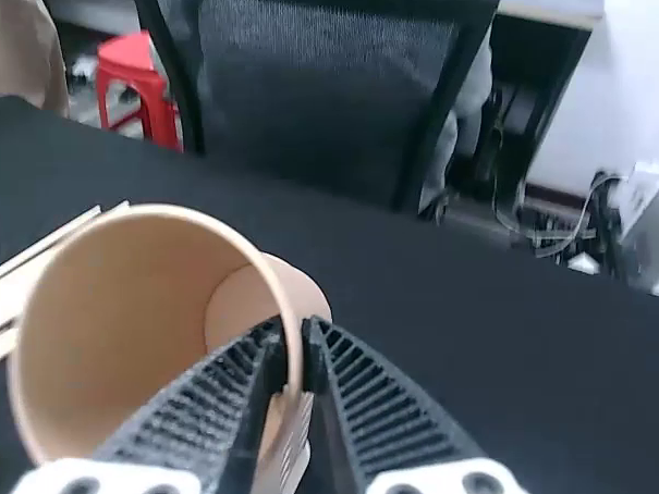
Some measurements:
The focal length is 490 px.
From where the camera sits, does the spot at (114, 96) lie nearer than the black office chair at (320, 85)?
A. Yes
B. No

B. No

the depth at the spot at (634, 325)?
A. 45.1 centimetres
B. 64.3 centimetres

A. 45.1 centimetres

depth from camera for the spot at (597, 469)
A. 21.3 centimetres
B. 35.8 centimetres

B. 35.8 centimetres

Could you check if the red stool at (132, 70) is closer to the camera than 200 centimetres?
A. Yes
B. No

A. Yes

